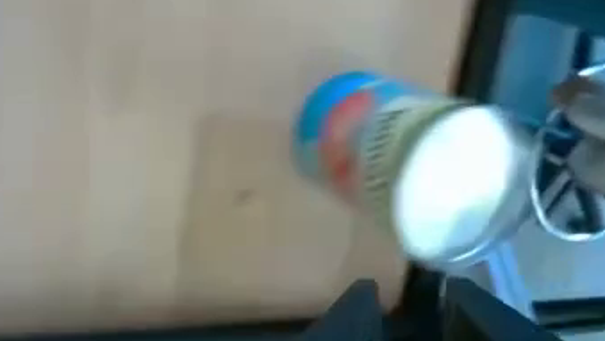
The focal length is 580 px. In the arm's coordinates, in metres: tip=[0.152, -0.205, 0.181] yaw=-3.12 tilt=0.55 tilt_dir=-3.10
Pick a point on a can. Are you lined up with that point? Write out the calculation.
Can: pixel (414, 152)
Spot straight below the gripper: (157, 128)
Gap right in the image ~ 0.068 m
Gap up in the image ~ 0.002 m
Image right, in the arm's axes = (cos(yaw), sin(yaw)) = (cos(-3.12), sin(-3.12)) = (-1.000, -0.022)
Image up, in the arm's axes = (-sin(yaw), cos(yaw)) = (0.022, -1.000)
Move = gap right * image right + gap up * image up = 0.068 * (-1.000, -0.022) + 0.002 * (0.022, -1.000) = (-0.068, -0.003) m
Goal = tip + move = (0.152, -0.205) + (-0.068, -0.003) = (0.084, -0.208) m
Length of the move = sqrt((-0.068)**2 + (-0.003)**2) = 0.068 m
Lined up (within 0.02 m)? 0.068 >= 0.02, so no
